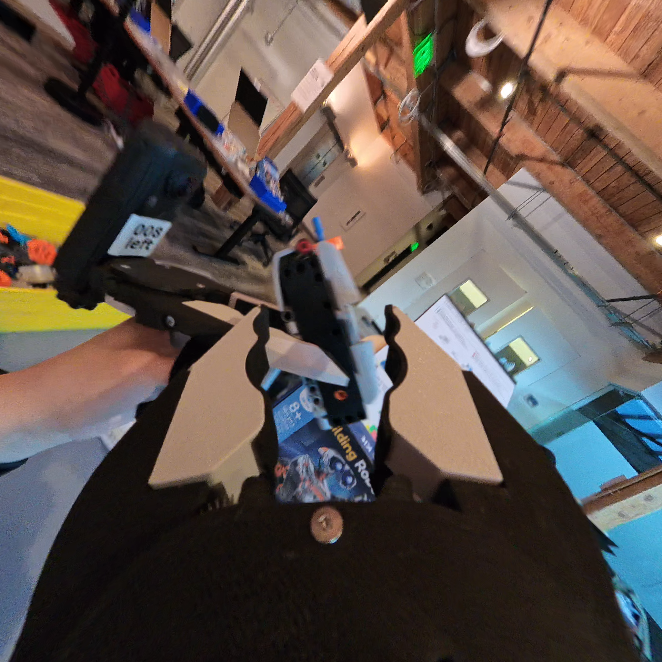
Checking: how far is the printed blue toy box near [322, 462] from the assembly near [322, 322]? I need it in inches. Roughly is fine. about 16 inches
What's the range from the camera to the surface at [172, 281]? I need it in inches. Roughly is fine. about 7 inches
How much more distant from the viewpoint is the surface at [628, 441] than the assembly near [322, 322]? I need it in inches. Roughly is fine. about 128 inches
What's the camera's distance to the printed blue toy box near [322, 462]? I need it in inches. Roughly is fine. about 19 inches
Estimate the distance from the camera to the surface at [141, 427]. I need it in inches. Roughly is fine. about 3 inches
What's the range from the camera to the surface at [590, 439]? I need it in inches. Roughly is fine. about 136 inches
